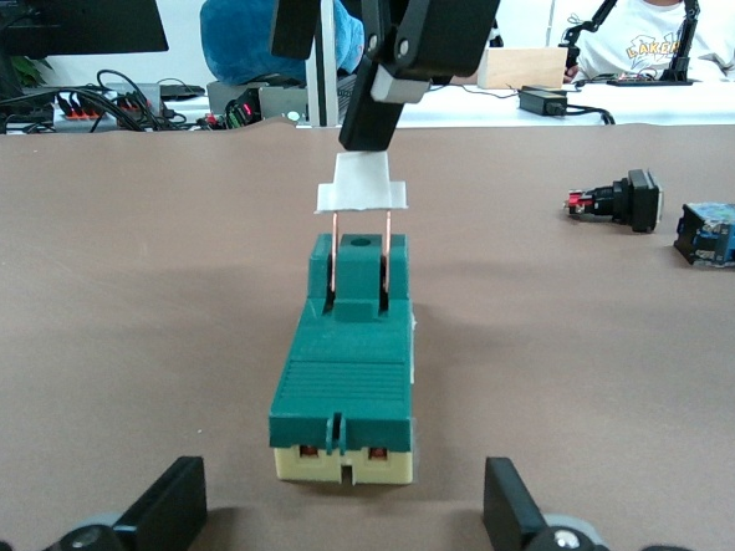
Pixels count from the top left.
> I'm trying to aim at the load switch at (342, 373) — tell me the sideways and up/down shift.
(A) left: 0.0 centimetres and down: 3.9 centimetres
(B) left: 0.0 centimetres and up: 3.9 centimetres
(B) left: 0.0 centimetres and up: 3.9 centimetres
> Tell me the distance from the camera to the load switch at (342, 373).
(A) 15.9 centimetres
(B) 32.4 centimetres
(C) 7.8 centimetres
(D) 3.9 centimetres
(A) 15.9 centimetres
